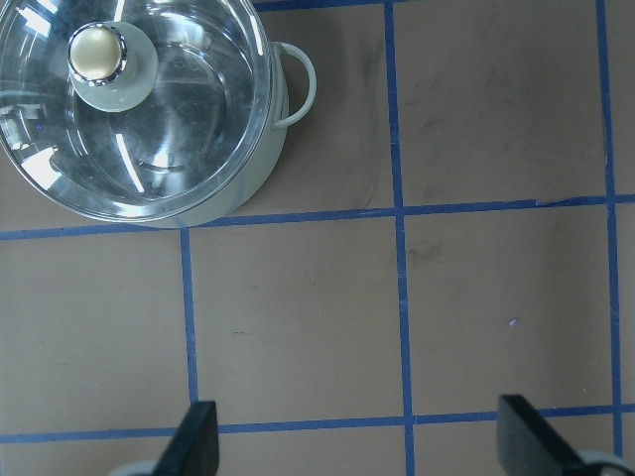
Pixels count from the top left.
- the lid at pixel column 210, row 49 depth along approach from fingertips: 312mm
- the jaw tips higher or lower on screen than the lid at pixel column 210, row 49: Lower
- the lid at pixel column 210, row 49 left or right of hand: Left
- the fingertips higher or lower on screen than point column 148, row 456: Higher
